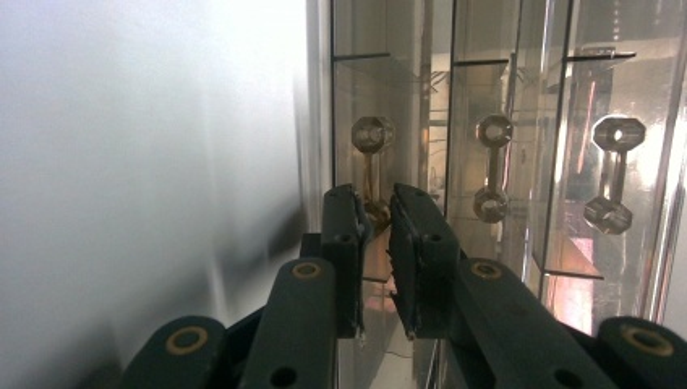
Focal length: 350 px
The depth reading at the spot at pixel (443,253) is 8 cm.
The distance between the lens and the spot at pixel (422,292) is 8 cm.
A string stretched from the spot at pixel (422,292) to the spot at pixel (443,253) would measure 1 cm.
